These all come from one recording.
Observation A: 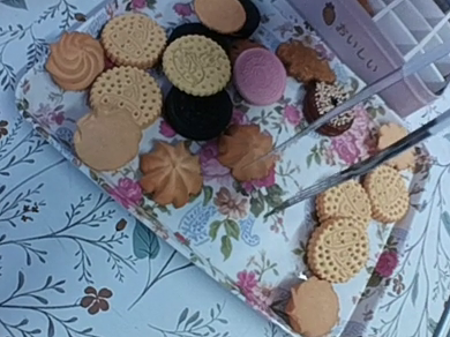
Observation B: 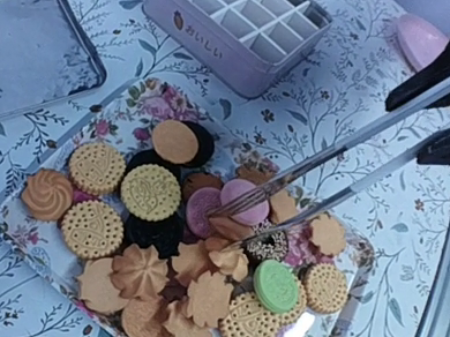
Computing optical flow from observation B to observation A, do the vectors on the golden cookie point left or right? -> right
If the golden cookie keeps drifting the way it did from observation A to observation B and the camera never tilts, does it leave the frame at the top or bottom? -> bottom
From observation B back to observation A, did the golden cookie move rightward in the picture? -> yes
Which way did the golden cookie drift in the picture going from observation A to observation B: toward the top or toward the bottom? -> toward the bottom
